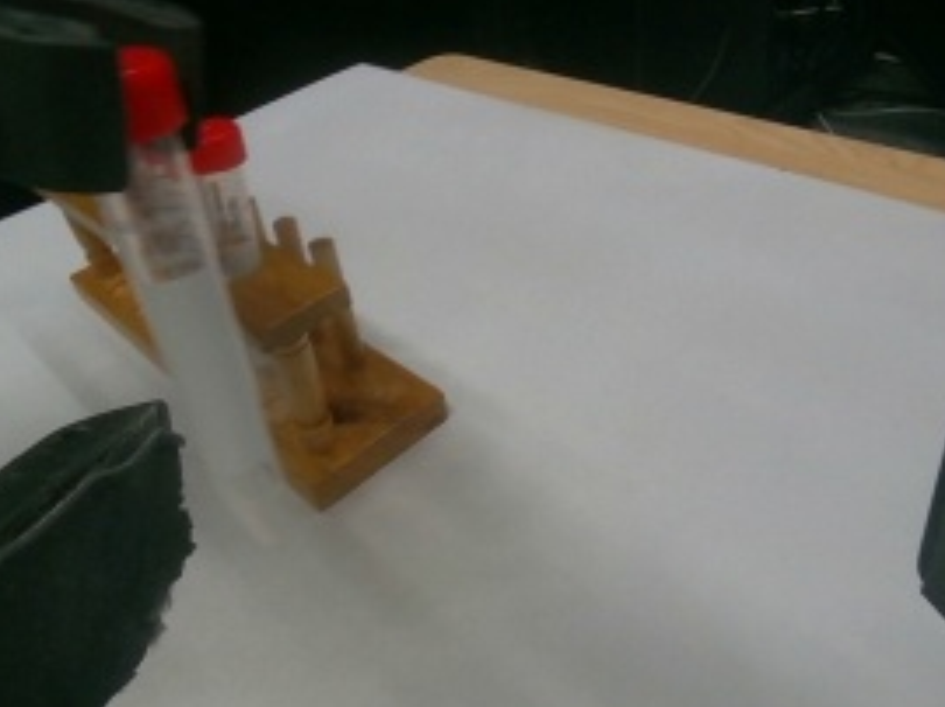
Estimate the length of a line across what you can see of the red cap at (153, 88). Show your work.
Real span ≈ 1.5 cm
Edge pixels: (148, 47), (159, 134)
Apparent span = √((159 - 148)² + (134 - 47)²) = 88 px
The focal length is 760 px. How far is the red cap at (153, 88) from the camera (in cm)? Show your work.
Distance from the camera = focal length · real span / apparent span = 760 · 1.5 / 88 = 13.0 cm
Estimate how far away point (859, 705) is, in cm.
20.9
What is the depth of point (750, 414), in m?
0.296
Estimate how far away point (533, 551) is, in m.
0.262
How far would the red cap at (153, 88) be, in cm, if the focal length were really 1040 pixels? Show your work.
Distance from the camera = focal length · real span / apparent span = 1040 · 1.5 / 88 = 17.7 cm
